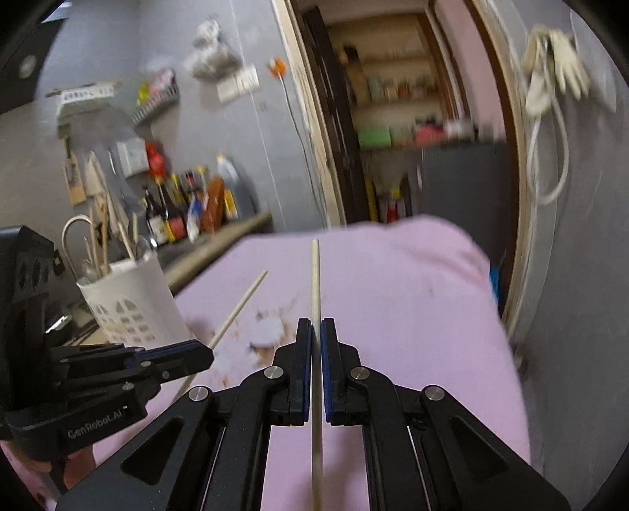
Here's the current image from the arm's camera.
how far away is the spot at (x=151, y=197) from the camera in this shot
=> 0.795m.
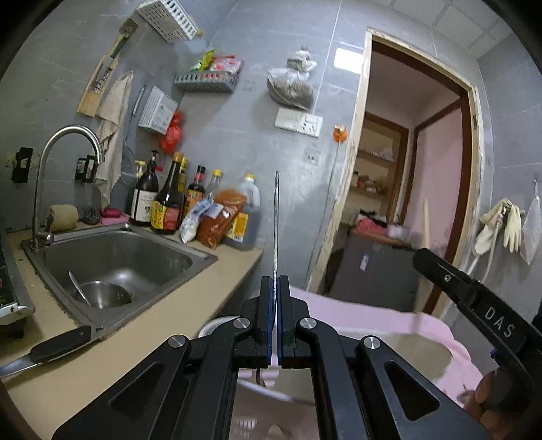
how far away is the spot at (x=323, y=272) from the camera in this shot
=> 0.777m.
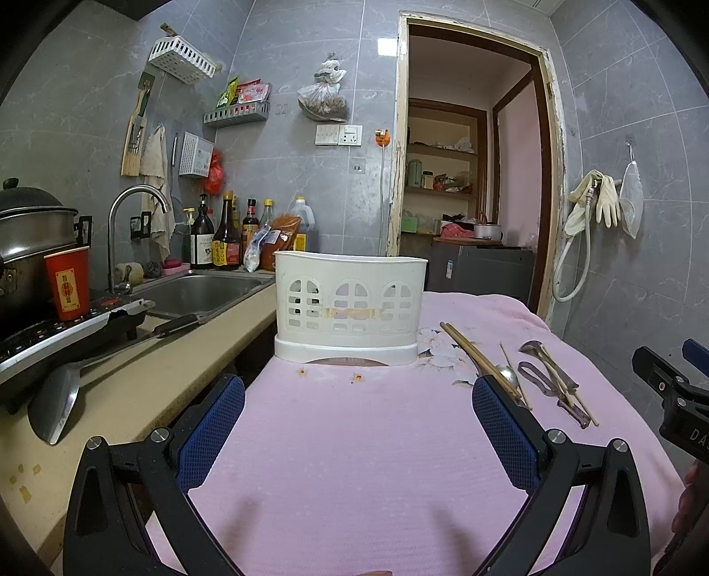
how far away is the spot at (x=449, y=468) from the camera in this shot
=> 0.167m.
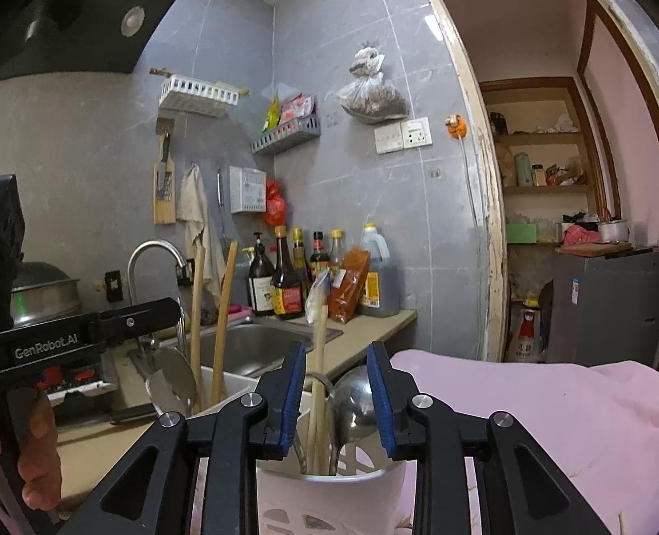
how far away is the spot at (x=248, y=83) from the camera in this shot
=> 0.900m.
